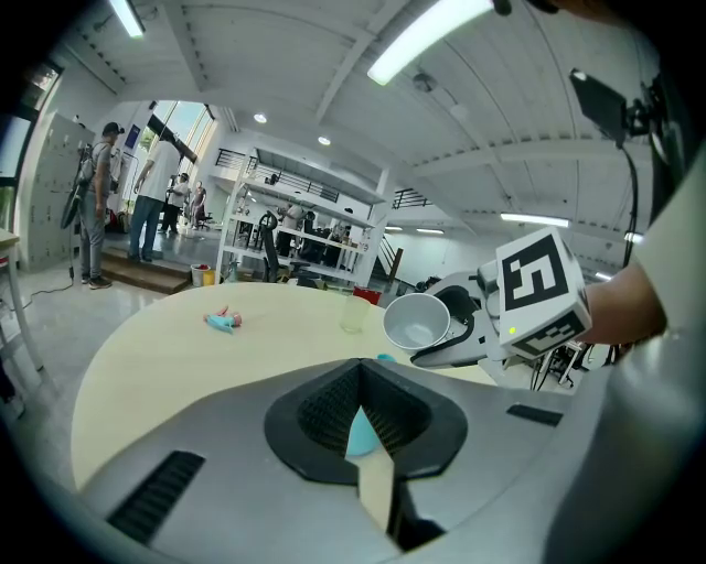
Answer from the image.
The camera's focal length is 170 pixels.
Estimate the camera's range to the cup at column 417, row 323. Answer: 216 mm
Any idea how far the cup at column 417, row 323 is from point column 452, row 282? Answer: 72 mm
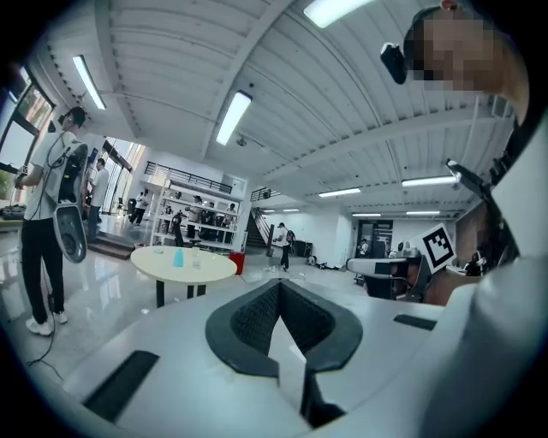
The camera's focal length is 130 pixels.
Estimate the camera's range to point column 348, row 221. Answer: 5551 mm
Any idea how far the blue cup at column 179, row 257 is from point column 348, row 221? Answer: 6212 mm
